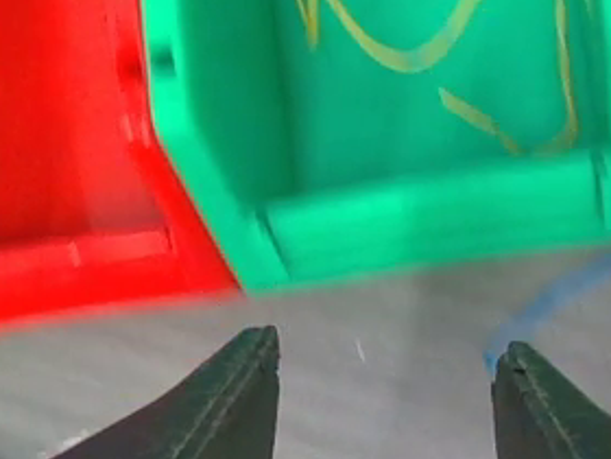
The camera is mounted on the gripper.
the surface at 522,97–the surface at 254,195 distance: 88 mm.
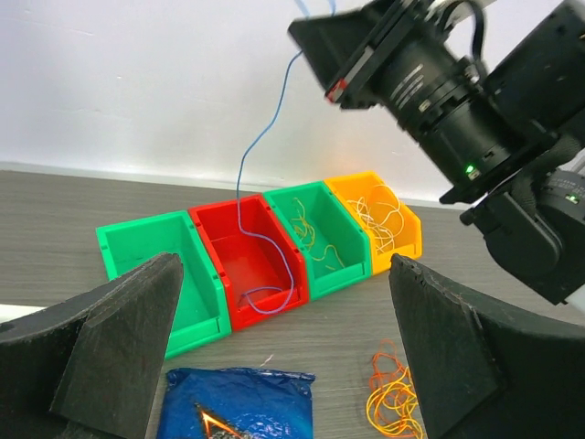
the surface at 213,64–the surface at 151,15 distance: 103 mm.
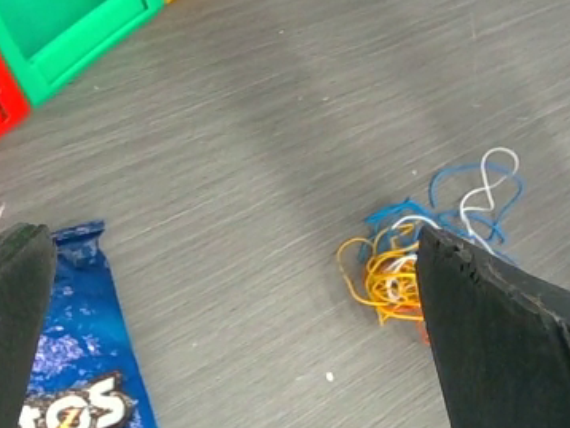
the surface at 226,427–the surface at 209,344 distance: 51 mm.
